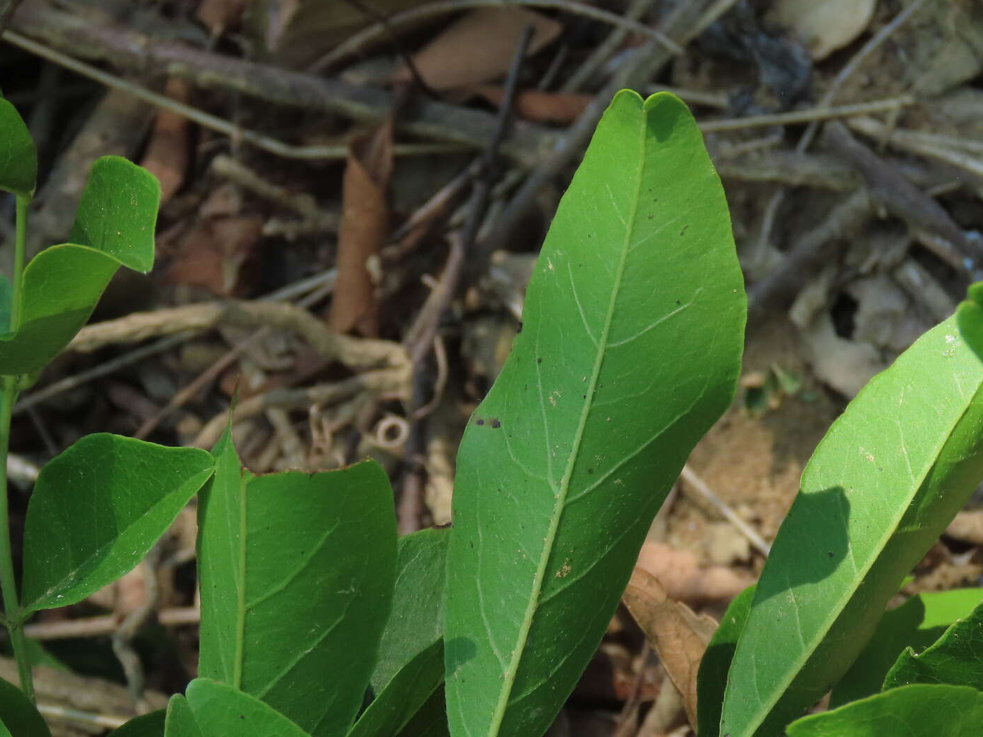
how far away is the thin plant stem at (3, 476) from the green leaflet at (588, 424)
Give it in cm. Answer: I get 5.7 centimetres.
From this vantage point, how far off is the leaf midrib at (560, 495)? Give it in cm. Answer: About 13.3 centimetres from the camera.
